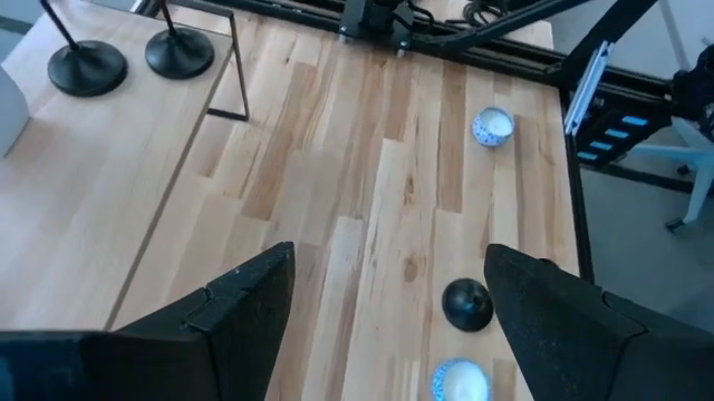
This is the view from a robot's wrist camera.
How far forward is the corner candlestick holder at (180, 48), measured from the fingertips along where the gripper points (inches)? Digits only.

12.3

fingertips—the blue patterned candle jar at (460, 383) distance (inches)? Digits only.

14.6

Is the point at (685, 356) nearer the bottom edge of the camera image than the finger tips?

yes

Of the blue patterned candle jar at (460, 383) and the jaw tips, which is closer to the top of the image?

the jaw tips

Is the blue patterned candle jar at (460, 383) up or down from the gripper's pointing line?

down

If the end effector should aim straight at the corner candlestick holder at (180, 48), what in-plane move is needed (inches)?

left: 7.8, then up: 3.2

